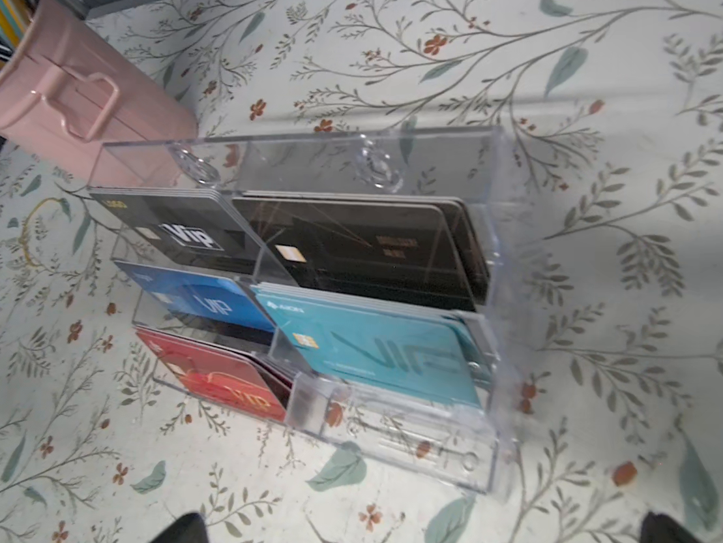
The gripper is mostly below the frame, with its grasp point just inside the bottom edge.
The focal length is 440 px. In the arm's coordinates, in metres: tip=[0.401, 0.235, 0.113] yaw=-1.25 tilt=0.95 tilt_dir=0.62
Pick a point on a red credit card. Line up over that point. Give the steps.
Red credit card: pixel (221, 375)
Where the gripper would land: (515, 520)
Error right in the picture ≈ -0.134 m
Error up in the picture ≈ 0.061 m
Picture right, in the arm's axes = (cos(yaw), sin(yaw)) = (cos(-1.25), sin(-1.25)) = (0.315, -0.949)
Picture up, in the arm's axes = (-sin(yaw), cos(yaw)) = (0.949, 0.315)
Move = error right · picture right + error up · picture up = -0.134 · (0.315, -0.949) + 0.061 · (0.949, 0.315) = (0.016, 0.146) m
New position = tip + move = (0.401, 0.235) + (0.016, 0.146) = (0.417, 0.381) m
Length of the move = √(0.016² + 0.146²) = 0.147 m
Lined up already (within 0.02 m)? 0.147 ≥ 0.02, so no
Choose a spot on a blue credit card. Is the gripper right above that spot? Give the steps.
Blue credit card: pixel (381, 348)
Where the gripper would land: (515, 520)
Error right in the picture ≈ -0.034 m
Error up in the picture ≈ 0.056 m
Picture right, in the arm's axes = (cos(yaw), sin(yaw)) = (cos(-1.25), sin(-1.25)) = (0.315, -0.949)
Picture up, in the arm's axes = (-sin(yaw), cos(yaw)) = (0.949, 0.315)
Move = error right · picture right + error up · picture up = -0.034 · (0.315, -0.949) + 0.056 · (0.949, 0.315) = (0.042, 0.050) m
New position = tip + move = (0.401, 0.235) + (0.042, 0.050) = (0.443, 0.285) m
Length of the move = √(0.042² + 0.050²) = 0.065 m
Lined up (within 0.02 m)? 0.065 ≥ 0.02, so no
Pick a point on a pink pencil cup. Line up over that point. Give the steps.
Pink pencil cup: pixel (68, 98)
Where the gripper would land: (515, 520)
Error right in the picture ≈ -0.243 m
Error up in the picture ≈ 0.225 m
Picture right, in the arm's axes = (cos(yaw), sin(yaw)) = (cos(-1.25), sin(-1.25)) = (0.315, -0.949)
Picture up, in the arm's axes = (-sin(yaw), cos(yaw)) = (0.949, 0.315)
Move = error right · picture right + error up · picture up = -0.243 · (0.315, -0.949) + 0.225 · (0.949, 0.315) = (0.137, 0.301) m
New position = tip + move = (0.401, 0.235) + (0.137, 0.301) = (0.538, 0.536) m
Length of the move = √(0.137² + 0.301²) = 0.331 m
Lined up already (within 0.02 m)? 0.331 ≥ 0.02, so no
